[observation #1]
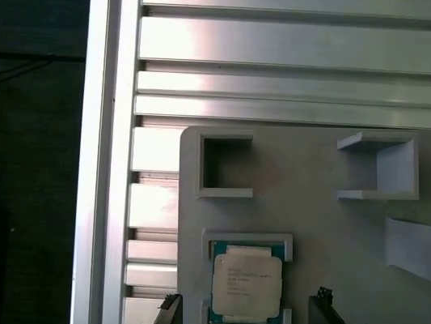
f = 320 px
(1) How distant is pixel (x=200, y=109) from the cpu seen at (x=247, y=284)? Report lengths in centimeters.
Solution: 12.2 cm
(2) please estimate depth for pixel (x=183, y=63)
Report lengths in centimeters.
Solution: 23.3 cm
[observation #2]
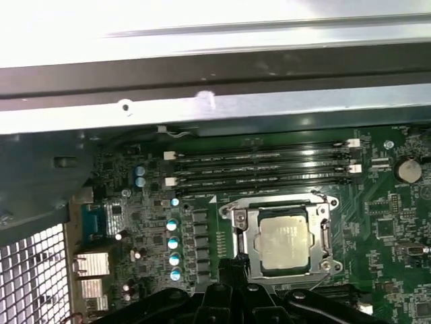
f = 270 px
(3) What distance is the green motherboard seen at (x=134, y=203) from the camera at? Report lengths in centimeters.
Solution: 22.8 cm
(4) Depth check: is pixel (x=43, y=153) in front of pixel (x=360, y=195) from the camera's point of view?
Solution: yes
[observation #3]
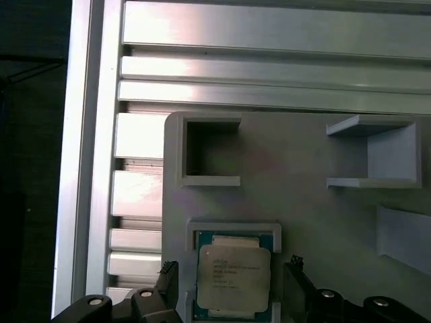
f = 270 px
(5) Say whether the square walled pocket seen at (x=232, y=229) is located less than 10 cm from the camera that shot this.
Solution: no
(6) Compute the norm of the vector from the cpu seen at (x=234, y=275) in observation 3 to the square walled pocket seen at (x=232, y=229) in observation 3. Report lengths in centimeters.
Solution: 2.6 cm
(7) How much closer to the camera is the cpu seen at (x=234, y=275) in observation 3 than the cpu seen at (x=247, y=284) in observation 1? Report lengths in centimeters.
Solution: 3.9 cm
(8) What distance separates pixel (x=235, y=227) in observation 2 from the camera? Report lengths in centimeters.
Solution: 22.5 cm
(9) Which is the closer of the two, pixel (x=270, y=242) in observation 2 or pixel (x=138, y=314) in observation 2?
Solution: pixel (x=138, y=314) in observation 2
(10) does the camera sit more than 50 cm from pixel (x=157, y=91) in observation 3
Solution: no
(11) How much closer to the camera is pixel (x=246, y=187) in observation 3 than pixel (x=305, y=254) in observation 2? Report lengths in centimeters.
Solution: 4.8 cm
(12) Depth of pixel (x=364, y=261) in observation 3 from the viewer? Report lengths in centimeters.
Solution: 17.3 cm
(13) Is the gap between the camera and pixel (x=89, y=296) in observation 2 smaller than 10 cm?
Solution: no
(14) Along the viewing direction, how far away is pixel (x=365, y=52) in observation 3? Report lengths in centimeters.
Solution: 18.3 cm
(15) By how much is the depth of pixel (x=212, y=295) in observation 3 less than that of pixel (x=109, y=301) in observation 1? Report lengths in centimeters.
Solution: 6.4 cm
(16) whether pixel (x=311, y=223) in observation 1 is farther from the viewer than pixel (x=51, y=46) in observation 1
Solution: no
